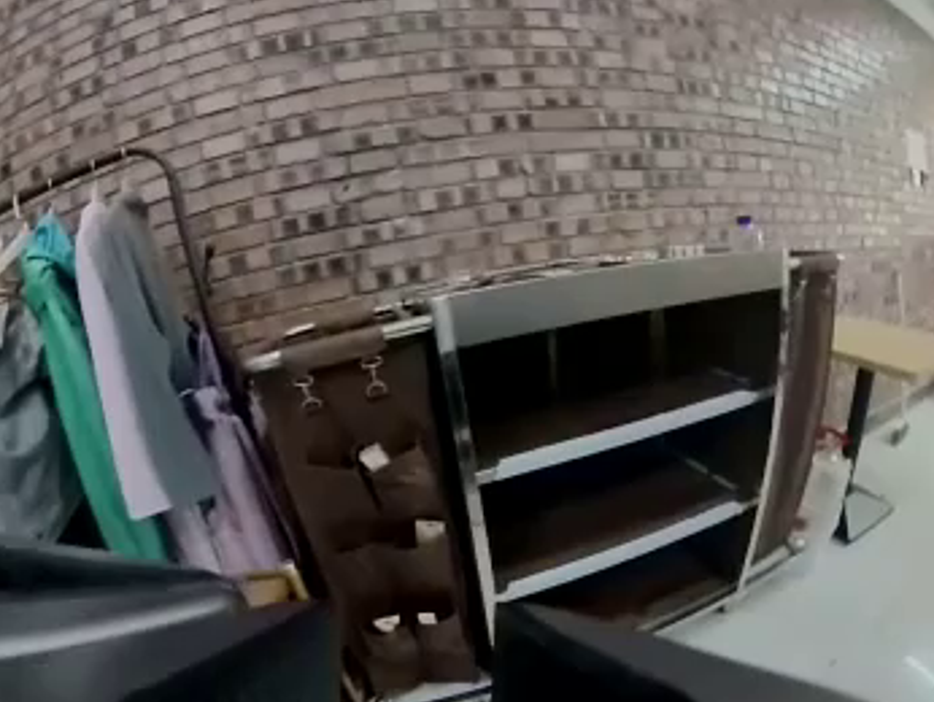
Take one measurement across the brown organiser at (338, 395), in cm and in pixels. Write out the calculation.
Real size ~ 26.9 cm
Opposite edges: (303, 526), (448, 497)
Apparent size = sqrt((448 - 303)**2 + (526 - 497)**2) = 148 px
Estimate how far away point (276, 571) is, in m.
0.734
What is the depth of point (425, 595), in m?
0.781
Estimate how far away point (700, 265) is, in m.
0.644
